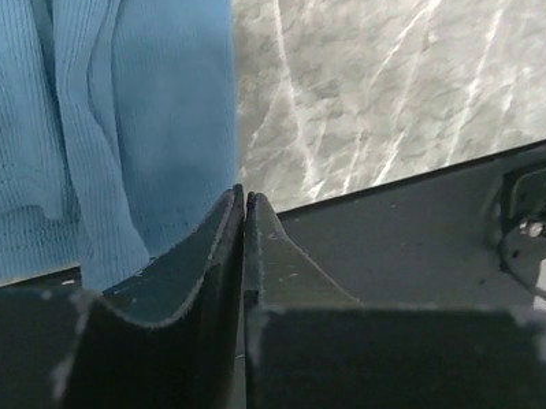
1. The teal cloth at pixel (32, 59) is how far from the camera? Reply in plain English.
The image puts the teal cloth at a depth of 0.168 m.
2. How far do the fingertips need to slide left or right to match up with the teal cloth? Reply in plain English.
With respect to the gripper tips, the lateral displacement of the teal cloth is 0.068 m left.
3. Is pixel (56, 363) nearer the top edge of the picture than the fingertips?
No.
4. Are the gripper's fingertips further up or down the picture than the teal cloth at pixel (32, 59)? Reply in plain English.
The gripper's fingertips are further down in the picture.
